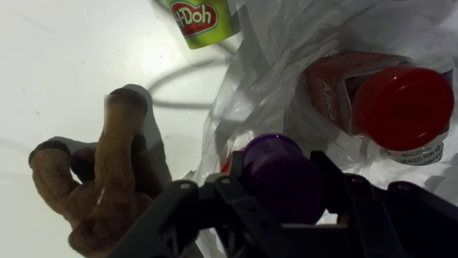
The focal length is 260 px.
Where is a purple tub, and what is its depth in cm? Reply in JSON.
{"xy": [282, 182], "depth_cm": 13.9}
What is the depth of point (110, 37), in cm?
21.7
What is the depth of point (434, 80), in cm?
12.6
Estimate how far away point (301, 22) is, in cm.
15.9
